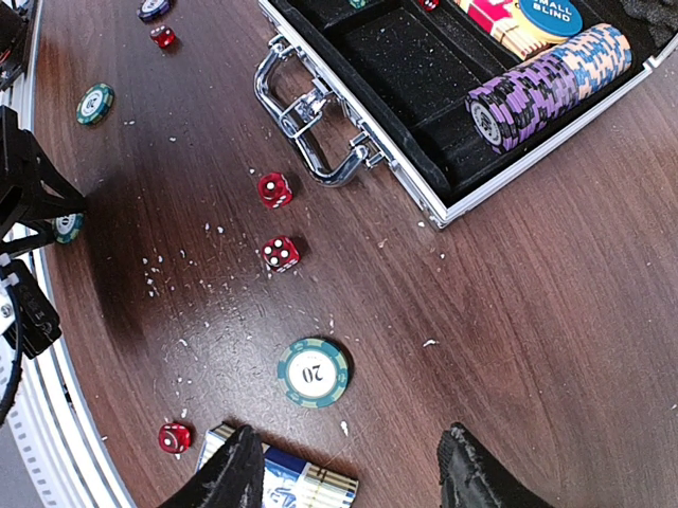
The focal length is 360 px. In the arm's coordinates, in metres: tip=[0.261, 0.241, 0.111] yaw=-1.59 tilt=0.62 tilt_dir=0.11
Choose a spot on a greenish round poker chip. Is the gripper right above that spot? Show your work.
Greenish round poker chip: pixel (311, 365)
Spot straight below the gripper: (366, 384)
Gap right in the picture ≈ -0.029 m
Gap up in the picture ≈ 0.012 m
Picture right, in the arm's axes = (cos(yaw), sin(yaw)) = (cos(-1.59), sin(-1.59)) = (-0.019, -1.000)
Picture up, in the arm's axes = (-sin(yaw), cos(yaw)) = (1.000, -0.019)
Move = gap right × picture right + gap up × picture up = -0.029 × (-0.019, -1.000) + 0.012 × (1.000, -0.019) = (0.013, 0.029) m
New position = tip + move = (0.261, 0.241) + (0.013, 0.029) = (0.274, 0.270) m
Distance to move = √(0.013² + 0.029²) = 0.032 m
Lined up (within 0.02 m)? 0.032 ≥ 0.02, so no
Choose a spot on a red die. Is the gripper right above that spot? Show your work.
Red die: pixel (281, 254)
Spot straight below the gripper: (366, 384)
Gap right in the picture ≈ -0.043 m
Gap up in the picture ≈ 0.072 m
Picture right, in the arm's axes = (cos(yaw), sin(yaw)) = (cos(-1.59), sin(-1.59)) = (-0.019, -1.000)
Picture up, in the arm's axes = (-sin(yaw), cos(yaw)) = (1.000, -0.019)
Move = gap right × picture right + gap up × picture up = -0.043 × (-0.019, -1.000) + 0.072 × (1.000, -0.019) = (0.073, 0.042) m
New position = tip + move = (0.261, 0.241) + (0.073, 0.042) = (0.334, 0.283) m
Distance to move = √(0.073² + 0.042²) = 0.084 m
Lined up (within 0.02 m)? 0.084 ≥ 0.02, so no
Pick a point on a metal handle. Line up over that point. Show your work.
Metal handle: pixel (307, 106)
Spot straight below the gripper: (366, 384)
Gap right in the picture ≈ -0.029 m
Gap up in the picture ≈ 0.159 m
Picture right, in the arm's axes = (cos(yaw), sin(yaw)) = (cos(-1.59), sin(-1.59)) = (-0.019, -1.000)
Picture up, in the arm's axes = (-sin(yaw), cos(yaw)) = (1.000, -0.019)
Move = gap right × picture right + gap up × picture up = -0.029 × (-0.019, -1.000) + 0.159 × (1.000, -0.019) = (0.160, 0.026) m
New position = tip + move = (0.261, 0.241) + (0.160, 0.026) = (0.421, 0.267) m
Distance to move = √(0.160² + 0.026²) = 0.162 m
Lined up already (within 0.02 m)? 0.162 ≥ 0.02, so no
